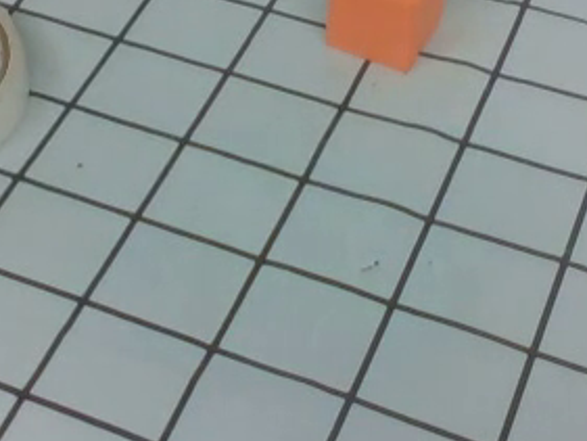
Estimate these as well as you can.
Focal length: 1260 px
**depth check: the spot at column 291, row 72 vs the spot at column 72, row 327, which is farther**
spot at column 291, row 72

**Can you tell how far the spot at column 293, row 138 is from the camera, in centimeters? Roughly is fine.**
47

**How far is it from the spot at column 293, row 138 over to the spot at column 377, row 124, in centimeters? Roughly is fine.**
3

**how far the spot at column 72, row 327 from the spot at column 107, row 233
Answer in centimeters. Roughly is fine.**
4

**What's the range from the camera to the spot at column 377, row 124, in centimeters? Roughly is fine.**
48

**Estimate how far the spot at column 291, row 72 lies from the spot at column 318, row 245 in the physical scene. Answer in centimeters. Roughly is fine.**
9

